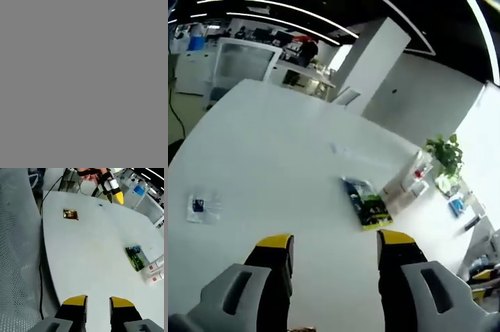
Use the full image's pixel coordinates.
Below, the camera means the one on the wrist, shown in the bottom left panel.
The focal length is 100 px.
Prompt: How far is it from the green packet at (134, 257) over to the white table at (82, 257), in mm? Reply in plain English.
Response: Going straight from the green packet at (134, 257) to the white table at (82, 257) covers 236 mm.

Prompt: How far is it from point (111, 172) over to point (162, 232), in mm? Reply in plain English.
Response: Going straight from point (111, 172) to point (162, 232) covers 2273 mm.

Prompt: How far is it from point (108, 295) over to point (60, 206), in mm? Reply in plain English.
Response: Going straight from point (108, 295) to point (60, 206) covers 386 mm.

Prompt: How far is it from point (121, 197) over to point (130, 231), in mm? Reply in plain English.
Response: Going straight from point (121, 197) to point (130, 231) covers 278 mm.

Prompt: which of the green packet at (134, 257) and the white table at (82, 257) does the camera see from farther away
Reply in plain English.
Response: Given the green packet at (134, 257) and the white table at (82, 257), the farther one from the lens is the green packet.

